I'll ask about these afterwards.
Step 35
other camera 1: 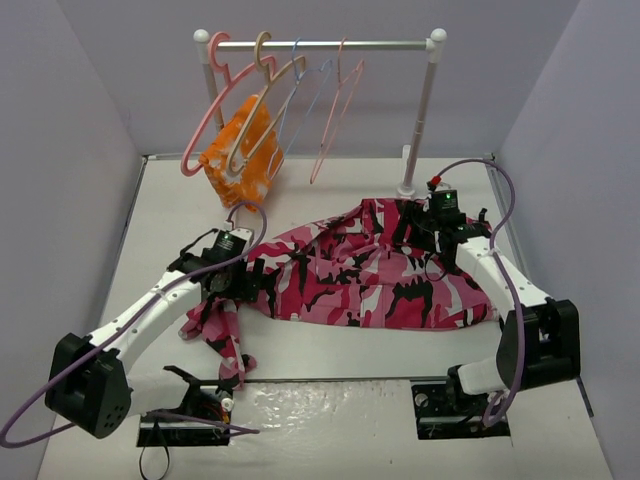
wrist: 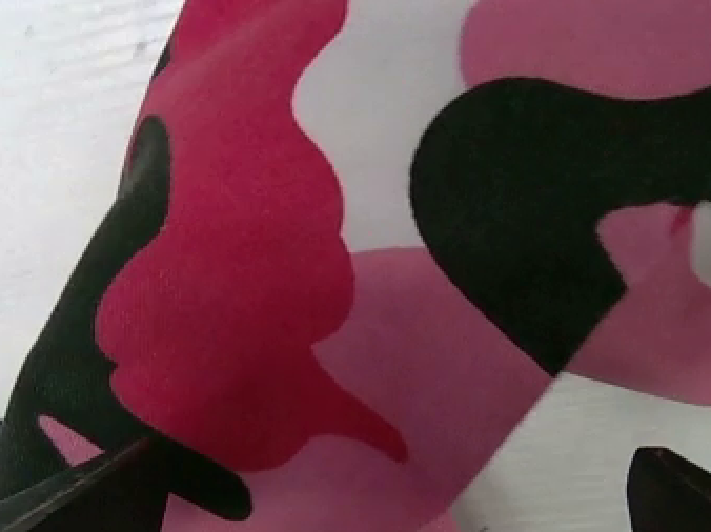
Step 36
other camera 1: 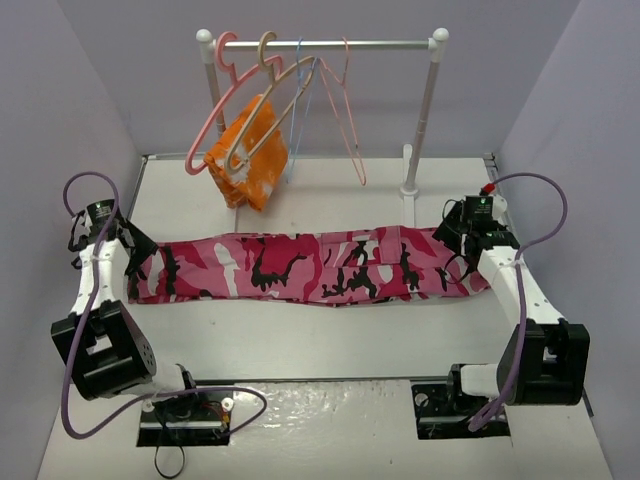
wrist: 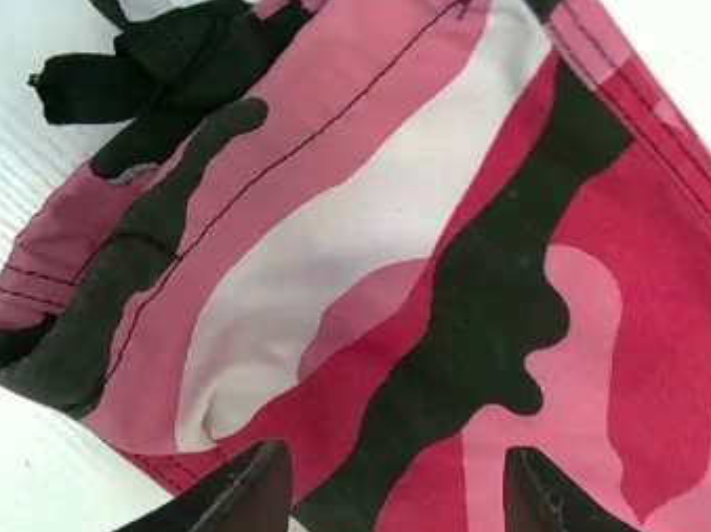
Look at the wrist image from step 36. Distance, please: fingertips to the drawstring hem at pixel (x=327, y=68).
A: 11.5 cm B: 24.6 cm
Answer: A
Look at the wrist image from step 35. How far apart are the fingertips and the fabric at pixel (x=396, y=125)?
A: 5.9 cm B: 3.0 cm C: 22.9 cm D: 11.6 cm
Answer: A
